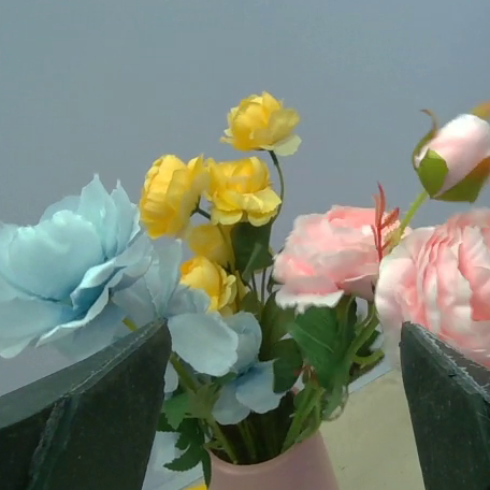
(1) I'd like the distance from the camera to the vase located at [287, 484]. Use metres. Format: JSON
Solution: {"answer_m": 0.322}
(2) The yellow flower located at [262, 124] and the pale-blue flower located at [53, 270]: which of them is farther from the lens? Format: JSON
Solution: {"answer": "yellow flower"}
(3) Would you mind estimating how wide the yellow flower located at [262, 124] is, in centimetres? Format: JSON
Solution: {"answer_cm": 4.9}
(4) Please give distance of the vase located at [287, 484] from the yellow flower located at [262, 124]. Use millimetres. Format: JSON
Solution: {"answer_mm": 255}
